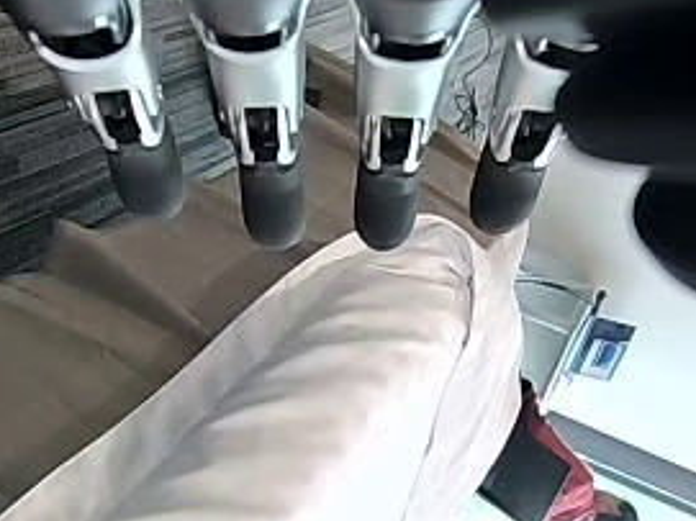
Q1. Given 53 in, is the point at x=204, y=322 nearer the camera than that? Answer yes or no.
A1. yes

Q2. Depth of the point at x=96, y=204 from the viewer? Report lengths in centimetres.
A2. 107.9

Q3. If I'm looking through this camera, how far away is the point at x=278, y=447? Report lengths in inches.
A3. 21.3

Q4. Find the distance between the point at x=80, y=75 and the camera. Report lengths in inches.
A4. 4.8

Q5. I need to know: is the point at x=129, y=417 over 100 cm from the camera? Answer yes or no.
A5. no

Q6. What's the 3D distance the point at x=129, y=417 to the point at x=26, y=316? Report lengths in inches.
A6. 5.9

